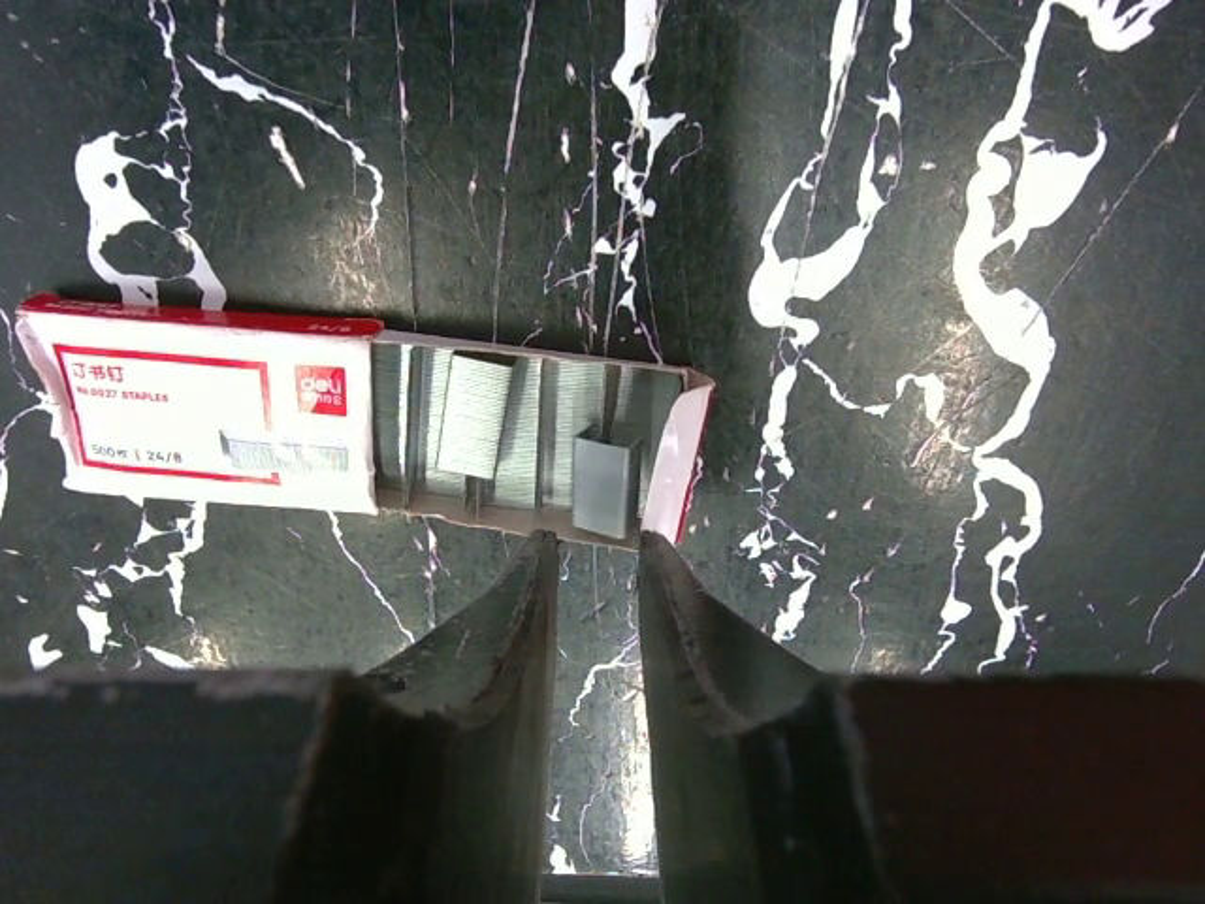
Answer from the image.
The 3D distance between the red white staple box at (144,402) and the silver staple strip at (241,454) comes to 2.1 centimeters.
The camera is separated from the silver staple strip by 15.0 centimeters.
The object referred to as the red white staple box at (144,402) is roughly 6.4 centimeters long.
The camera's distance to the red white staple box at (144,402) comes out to 14.6 centimeters.
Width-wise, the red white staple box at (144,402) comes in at 4.0 centimeters.
